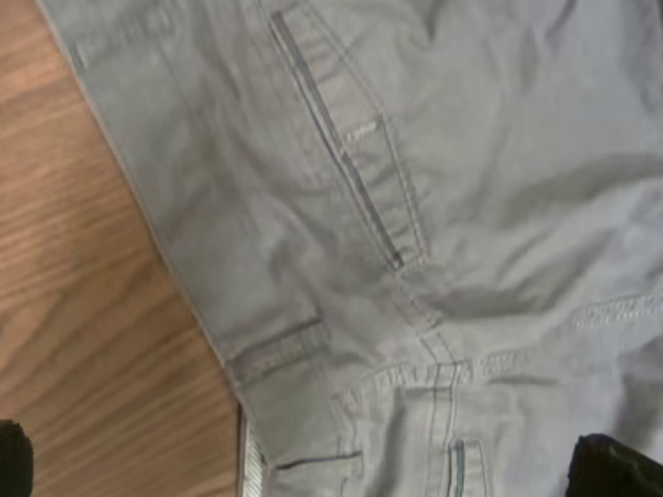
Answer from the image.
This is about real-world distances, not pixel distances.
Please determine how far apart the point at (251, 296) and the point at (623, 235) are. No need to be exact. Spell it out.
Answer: Nineteen centimetres
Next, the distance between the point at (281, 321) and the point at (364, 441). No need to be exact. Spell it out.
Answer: Eight centimetres
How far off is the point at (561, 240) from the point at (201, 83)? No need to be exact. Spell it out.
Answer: Twenty centimetres
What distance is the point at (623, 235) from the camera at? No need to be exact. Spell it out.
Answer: Thirty centimetres
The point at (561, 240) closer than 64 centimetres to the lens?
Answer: Yes
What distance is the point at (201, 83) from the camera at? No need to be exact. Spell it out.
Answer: Twenty-seven centimetres
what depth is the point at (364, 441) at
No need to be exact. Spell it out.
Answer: Thirty centimetres
